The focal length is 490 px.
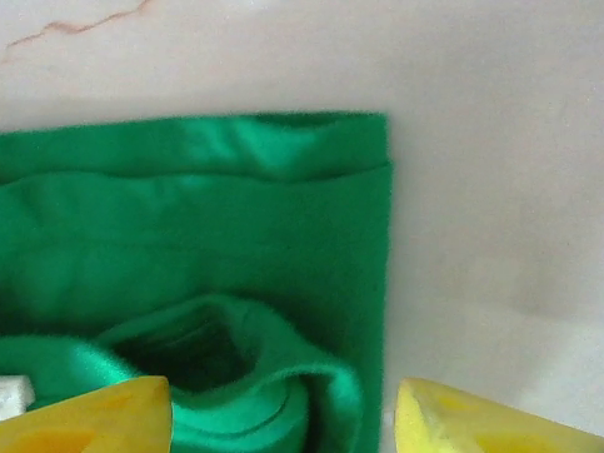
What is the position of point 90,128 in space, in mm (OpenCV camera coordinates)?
(-51, -24, 115)

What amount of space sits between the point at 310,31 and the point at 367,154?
0.028 metres

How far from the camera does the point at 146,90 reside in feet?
0.374

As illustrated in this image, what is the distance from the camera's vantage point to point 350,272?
0.355ft

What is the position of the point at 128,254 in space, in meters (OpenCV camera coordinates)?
(-0.044, 0.007, 0.122)

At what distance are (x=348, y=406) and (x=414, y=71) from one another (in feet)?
0.232

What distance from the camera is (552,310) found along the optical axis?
10.6cm

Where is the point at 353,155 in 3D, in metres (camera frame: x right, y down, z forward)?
(0.010, -0.015, 0.102)

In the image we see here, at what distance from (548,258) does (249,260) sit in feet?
0.207

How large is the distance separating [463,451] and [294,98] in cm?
7.4

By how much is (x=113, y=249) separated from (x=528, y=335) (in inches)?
3.91

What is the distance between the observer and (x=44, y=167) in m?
0.121

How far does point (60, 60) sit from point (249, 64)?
4.9 centimetres

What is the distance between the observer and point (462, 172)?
10.2 cm

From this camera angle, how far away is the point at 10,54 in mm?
120

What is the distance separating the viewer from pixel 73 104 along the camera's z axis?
120mm

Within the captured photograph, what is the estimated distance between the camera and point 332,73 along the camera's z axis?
0.337ft

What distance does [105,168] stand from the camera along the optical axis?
11.7cm
